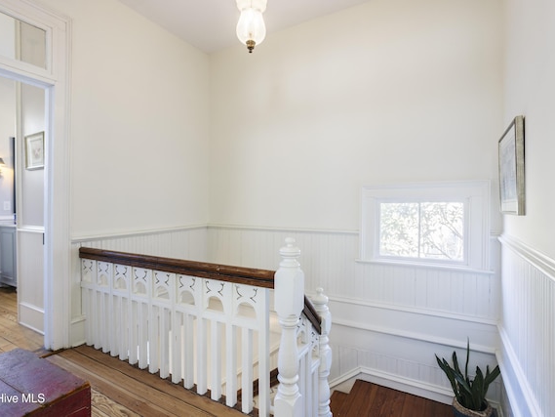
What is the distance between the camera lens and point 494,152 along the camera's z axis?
2538 mm

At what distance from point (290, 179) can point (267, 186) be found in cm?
31

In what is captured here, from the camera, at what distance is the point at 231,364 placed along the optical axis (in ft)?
5.45

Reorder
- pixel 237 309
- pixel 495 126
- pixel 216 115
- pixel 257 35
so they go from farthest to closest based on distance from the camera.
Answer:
pixel 216 115
pixel 495 126
pixel 257 35
pixel 237 309

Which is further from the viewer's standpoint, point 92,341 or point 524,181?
point 92,341

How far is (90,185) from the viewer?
2.55m

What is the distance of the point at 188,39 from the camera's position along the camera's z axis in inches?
140

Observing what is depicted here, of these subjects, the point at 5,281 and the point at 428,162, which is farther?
the point at 5,281

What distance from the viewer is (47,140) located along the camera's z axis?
230 centimetres

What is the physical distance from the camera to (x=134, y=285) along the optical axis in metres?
2.12

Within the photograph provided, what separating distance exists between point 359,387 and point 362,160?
2.21 metres

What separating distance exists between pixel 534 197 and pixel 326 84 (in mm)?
2211

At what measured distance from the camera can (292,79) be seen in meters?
3.39

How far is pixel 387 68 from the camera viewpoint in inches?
115

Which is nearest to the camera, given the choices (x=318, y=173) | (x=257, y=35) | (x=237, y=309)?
(x=237, y=309)

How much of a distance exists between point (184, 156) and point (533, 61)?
3200 mm

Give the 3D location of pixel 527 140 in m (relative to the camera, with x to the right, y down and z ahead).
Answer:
(1.42, -0.39, 1.73)

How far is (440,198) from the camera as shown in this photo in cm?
270

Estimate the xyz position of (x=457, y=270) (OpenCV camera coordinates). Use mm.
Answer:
(1567, 535, 2625)

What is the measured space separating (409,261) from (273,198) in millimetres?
1588

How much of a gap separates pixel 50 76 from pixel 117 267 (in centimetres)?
157

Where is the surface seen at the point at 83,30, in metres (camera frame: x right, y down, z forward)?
(-1.66, -1.52, 2.49)

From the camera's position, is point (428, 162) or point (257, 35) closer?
point (257, 35)
